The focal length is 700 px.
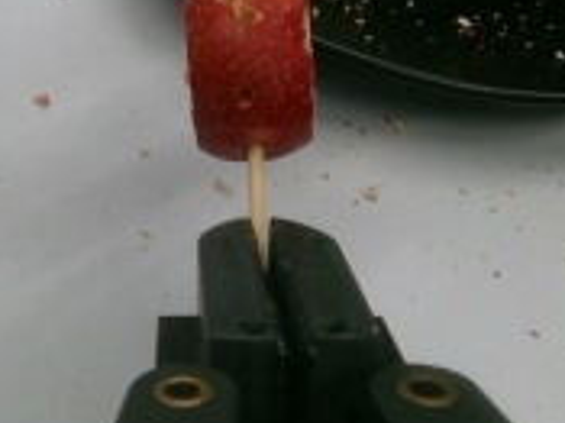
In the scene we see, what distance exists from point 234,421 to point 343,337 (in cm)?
1.7

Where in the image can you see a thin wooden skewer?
(253, 182)

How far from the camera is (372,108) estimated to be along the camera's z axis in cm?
20.7

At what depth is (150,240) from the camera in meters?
0.16

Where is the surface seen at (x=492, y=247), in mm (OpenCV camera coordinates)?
(51, 9, 182)

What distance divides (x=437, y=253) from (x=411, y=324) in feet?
0.08

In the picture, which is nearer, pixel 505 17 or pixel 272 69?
pixel 272 69

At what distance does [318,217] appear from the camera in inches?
6.89

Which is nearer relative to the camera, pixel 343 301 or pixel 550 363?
pixel 343 301

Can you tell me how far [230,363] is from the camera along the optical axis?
0.08 metres

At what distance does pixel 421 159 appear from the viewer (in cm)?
19.7

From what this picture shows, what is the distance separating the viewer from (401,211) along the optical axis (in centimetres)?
18.3

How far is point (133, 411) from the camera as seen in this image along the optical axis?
0.219 feet

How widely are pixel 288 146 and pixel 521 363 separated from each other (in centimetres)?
8.7

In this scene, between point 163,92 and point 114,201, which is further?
point 163,92

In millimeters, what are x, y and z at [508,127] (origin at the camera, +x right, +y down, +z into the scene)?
(64, -24, 213)

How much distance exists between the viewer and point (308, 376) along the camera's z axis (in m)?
0.08

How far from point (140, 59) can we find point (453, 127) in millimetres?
92
